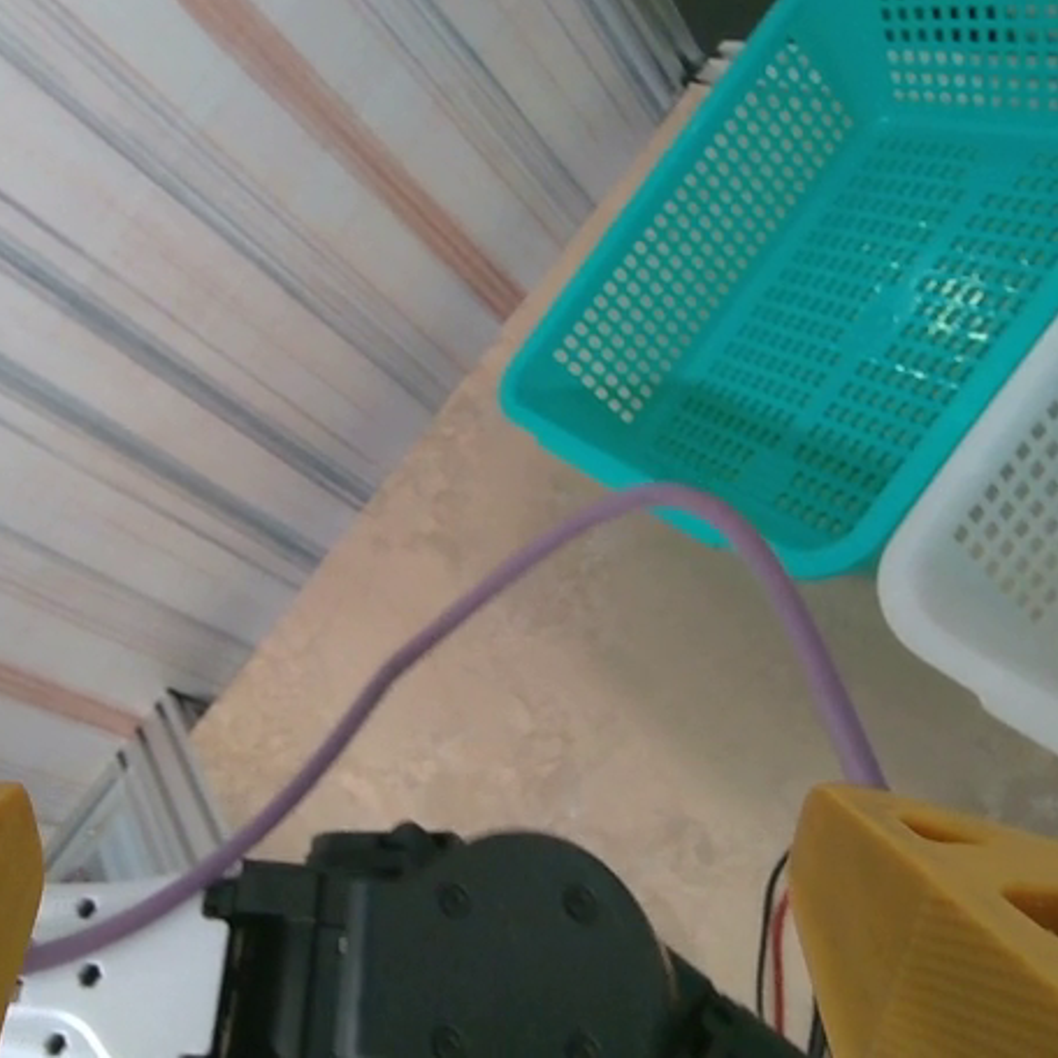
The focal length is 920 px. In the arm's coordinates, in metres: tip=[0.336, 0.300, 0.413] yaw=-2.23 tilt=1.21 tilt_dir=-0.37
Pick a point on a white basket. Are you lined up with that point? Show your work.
White basket: pixel (1019, 569)
Going straight down, the gripper lands: below the picture
Error right in the picture: about 0.061 m
Error up in the picture: about 0.180 m
Picture right, in the arm's axes = (cos(yaw), sin(yaw)) = (cos(-2.23), sin(-2.23)) = (-0.612, -0.790)
Picture up, in the arm's axes = (-sin(yaw), cos(yaw)) = (0.790, -0.612)
Move = error right * picture right + error up * picture up = 0.061 * (-0.612, -0.790) + 0.180 * (0.790, -0.612) = (0.105, -0.158) m
Goal = tip + move = (0.336, 0.300) + (0.105, -0.158) = (0.441, 0.142) m
Distance to move = sqrt(0.105^2 + (-0.158)^2) = 0.190 m
Lined up (within 0.02 m)? 0.190 >= 0.02, so no
